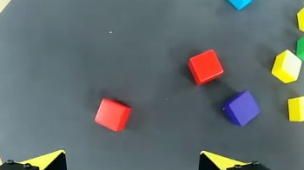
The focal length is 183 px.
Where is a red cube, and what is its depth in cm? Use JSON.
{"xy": [111, 114], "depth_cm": 20.9}
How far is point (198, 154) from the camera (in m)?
0.208
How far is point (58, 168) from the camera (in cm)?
9.6
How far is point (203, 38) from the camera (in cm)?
22.4
